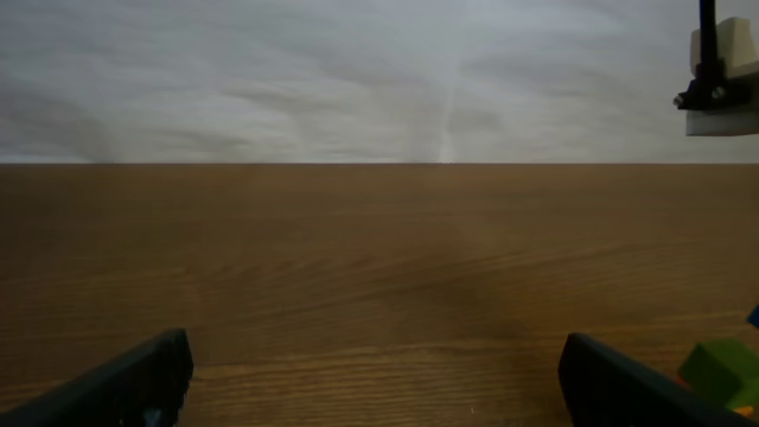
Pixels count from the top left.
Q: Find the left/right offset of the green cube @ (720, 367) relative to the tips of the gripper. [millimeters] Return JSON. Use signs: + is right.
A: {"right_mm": 192}
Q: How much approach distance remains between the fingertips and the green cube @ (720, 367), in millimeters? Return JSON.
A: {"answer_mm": 97}
